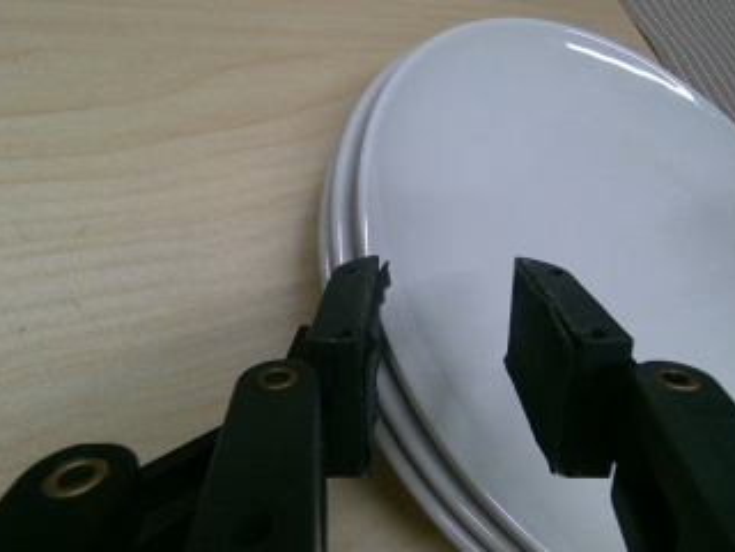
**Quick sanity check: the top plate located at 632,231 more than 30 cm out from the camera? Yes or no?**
no

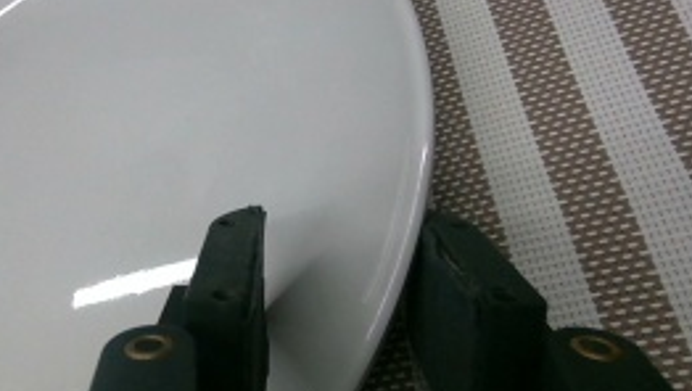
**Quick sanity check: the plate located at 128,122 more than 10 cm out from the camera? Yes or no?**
yes

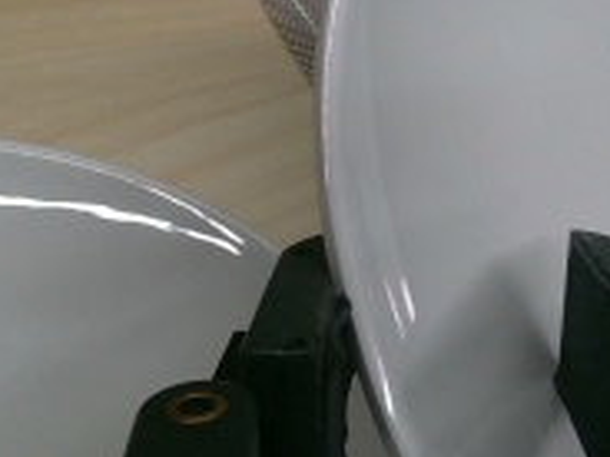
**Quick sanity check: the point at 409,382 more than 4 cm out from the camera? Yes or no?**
yes

